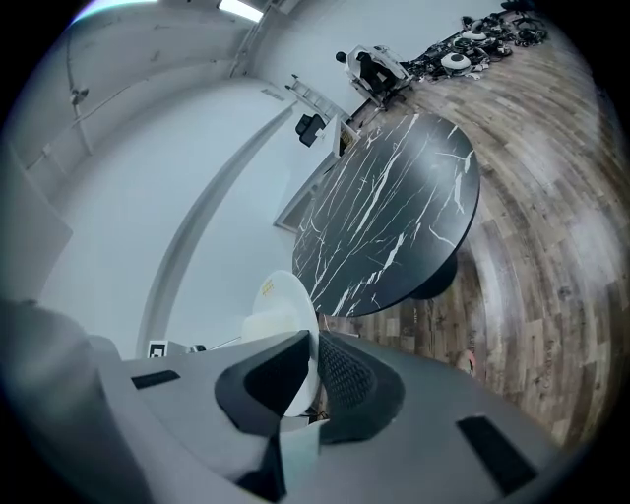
Q: distance between pixel (237, 185) and pixel (368, 323) (inches)?
70.8 inches.
What distance separates pixel (220, 311) from the camera (inches)?
39.5 inches.
How far from the camera would you say pixel (334, 139) is (inches)?
34.7 inches.
Estimate depth: pixel (235, 316). Answer in inches.
42.0 inches.
How far is pixel (368, 323) from where the picture was taken (inches)?
40.2 inches.
Distance of pixel (383, 280) relative to pixel (220, 311) (inches)?
47.6 inches.
Tell me the distance from the viewpoint to pixel (383, 280). Answer in inches.
11.1 inches.
In this picture, how far from the camera is pixel (260, 229) (inches)?
56.3 inches.
